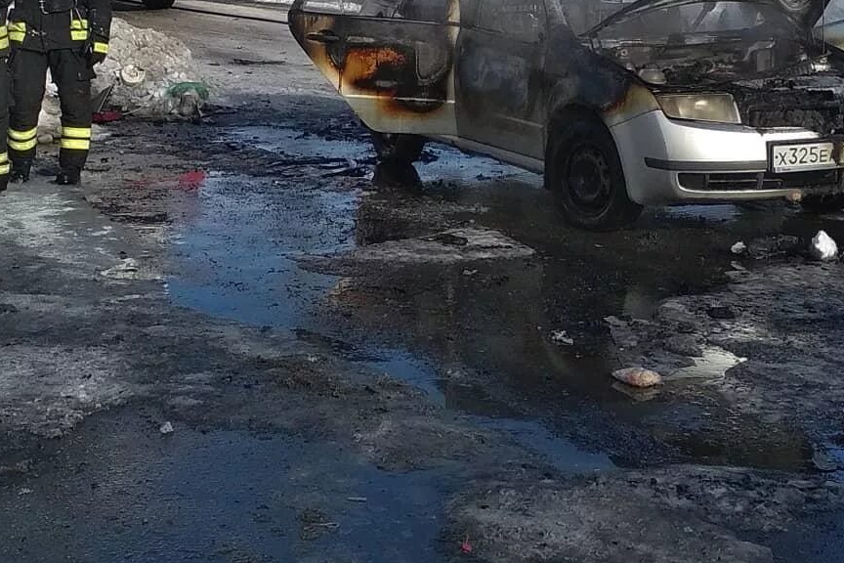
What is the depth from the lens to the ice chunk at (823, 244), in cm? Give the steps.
Opposite edges: (823, 230), (824, 261)
Physical size parallel to the image plane ≈ 15.5 cm
Size in pixels = sqrt((824 - 823)^2 + (261 - 230)^2) = 31 px
Focal length ≈ 1250 px
Depth = focal length * physical size / size in pixels = 1250 * 15.5 / 31 = 625.0 cm
